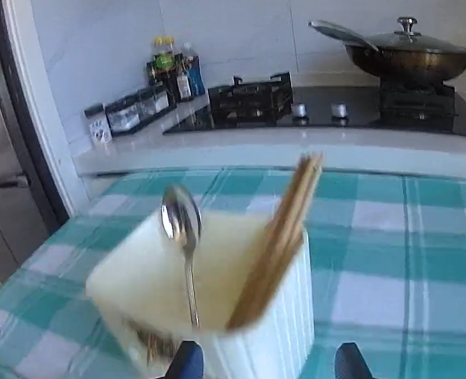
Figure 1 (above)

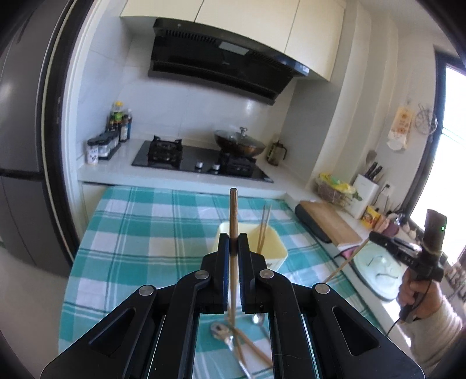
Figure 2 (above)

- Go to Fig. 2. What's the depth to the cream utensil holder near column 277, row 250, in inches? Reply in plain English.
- The depth at the cream utensil holder near column 277, row 250 is 17.3in.
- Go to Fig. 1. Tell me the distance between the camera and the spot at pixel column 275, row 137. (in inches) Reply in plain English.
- The depth of the spot at pixel column 275, row 137 is 26.6in.
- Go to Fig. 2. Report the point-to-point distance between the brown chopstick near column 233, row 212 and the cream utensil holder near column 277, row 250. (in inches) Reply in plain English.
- Measured point to point, the brown chopstick near column 233, row 212 and the cream utensil holder near column 277, row 250 are 13.4in apart.
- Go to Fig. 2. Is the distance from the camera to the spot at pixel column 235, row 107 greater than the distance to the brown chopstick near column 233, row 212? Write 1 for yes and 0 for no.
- 1
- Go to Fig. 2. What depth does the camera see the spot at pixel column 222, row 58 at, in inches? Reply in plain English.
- Seen from the camera, the spot at pixel column 222, row 58 lies at a depth of 32.5in.
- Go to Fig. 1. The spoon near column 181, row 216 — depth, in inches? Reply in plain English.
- The spoon near column 181, row 216 sits 13.1in from the camera.
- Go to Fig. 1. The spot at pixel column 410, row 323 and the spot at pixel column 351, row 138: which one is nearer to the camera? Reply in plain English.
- Of the two, the spot at pixel column 410, row 323 and the spot at pixel column 351, row 138, the one nearest the camera is the spot at pixel column 410, row 323.
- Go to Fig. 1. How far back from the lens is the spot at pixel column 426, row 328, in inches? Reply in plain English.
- The distance between the camera and the spot at pixel column 426, row 328 comes out to 11.3in.
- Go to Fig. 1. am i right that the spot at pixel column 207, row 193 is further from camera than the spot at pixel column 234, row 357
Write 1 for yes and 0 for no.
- 1
